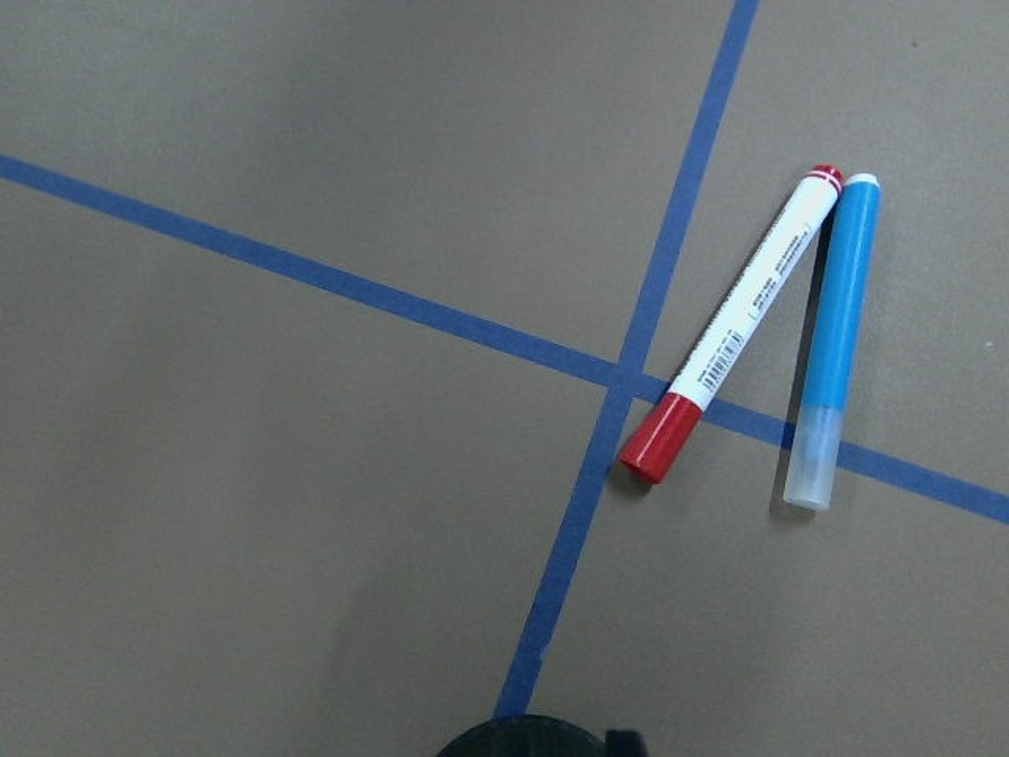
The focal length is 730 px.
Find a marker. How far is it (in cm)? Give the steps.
Pixel: (653, 448)
Endpoints: (719, 309), (753, 332)
Span in the image = sqrt((753 - 719)^2 + (332 - 309)^2) = 41 px
Real span: about 1.5 cm
Depth = focal length * real span / span in the image = 730 * 1.5 / 41 = 26.7 cm
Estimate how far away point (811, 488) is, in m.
0.25
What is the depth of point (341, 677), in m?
0.25
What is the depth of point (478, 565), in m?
0.26
